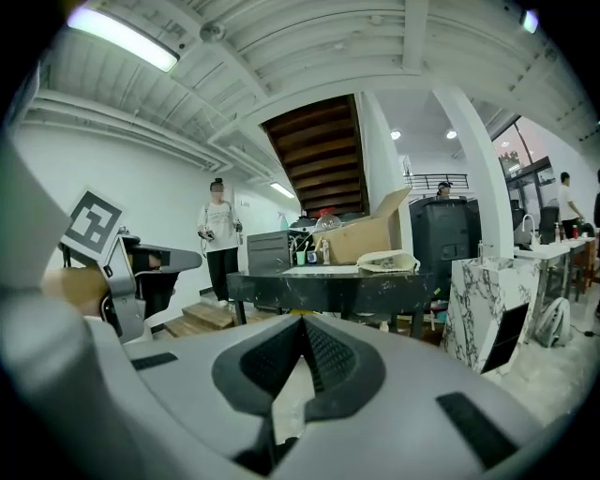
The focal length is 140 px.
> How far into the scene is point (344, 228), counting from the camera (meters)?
approximately 0.97 metres
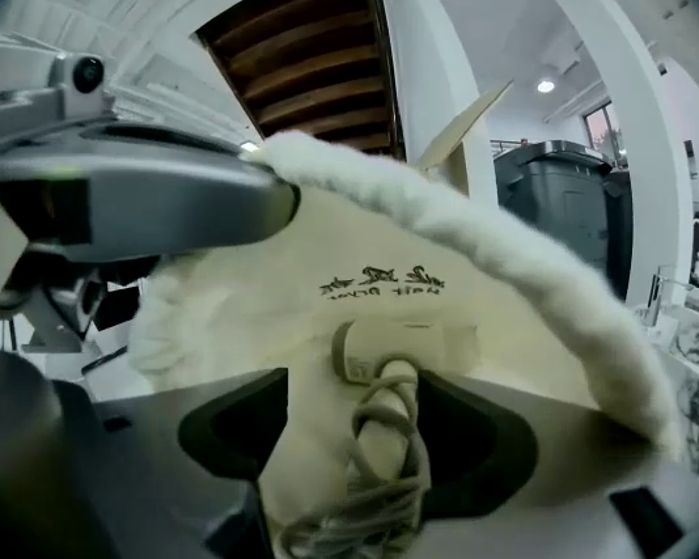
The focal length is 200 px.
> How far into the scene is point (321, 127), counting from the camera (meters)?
approximately 1.57 metres
